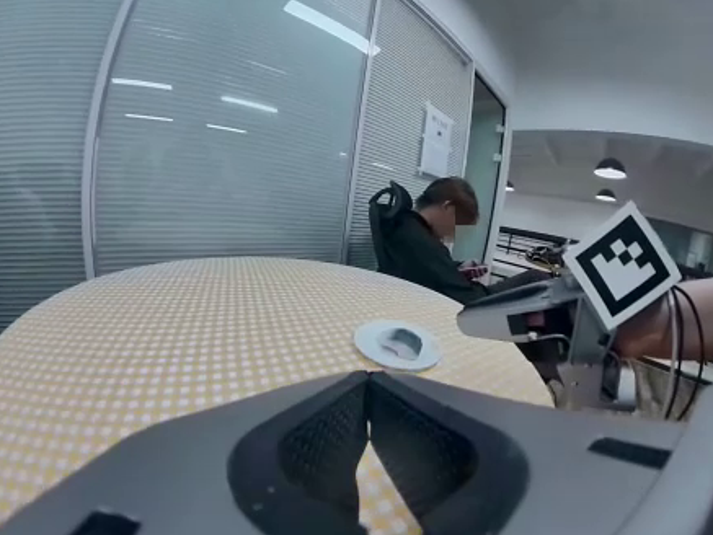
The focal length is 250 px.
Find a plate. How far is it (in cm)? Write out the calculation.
Location: (371, 348)
Opposite edges: (354, 333), (440, 358)
Apparent size = √((440 − 354)² + (358 − 333)²) = 90 px
Real size ≈ 14.9 cm
Depth = focal length × real size ÷ apparent size = 250 × 14.9 ÷ 90 = 41.4 cm
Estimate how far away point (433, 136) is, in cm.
151.6
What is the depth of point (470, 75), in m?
1.662
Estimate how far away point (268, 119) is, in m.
0.879
